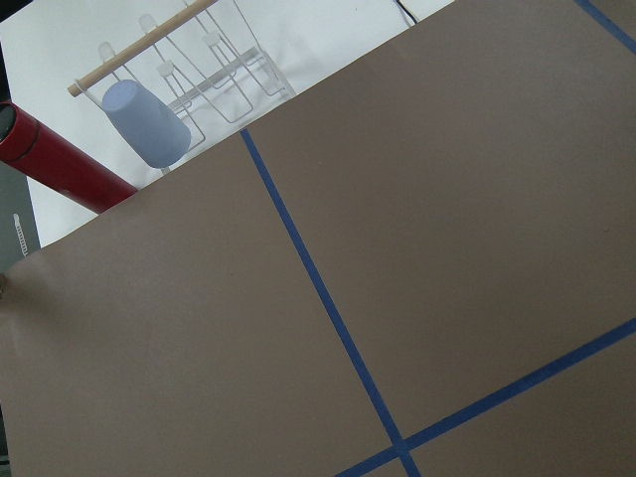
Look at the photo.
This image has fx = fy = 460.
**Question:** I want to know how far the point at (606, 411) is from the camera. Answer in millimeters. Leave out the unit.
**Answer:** 380

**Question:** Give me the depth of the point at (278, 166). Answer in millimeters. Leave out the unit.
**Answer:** 550

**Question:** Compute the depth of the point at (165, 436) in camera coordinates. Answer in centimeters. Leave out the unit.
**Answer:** 48.2

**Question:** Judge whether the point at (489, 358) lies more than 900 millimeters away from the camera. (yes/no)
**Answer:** no

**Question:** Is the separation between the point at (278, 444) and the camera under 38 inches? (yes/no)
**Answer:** yes

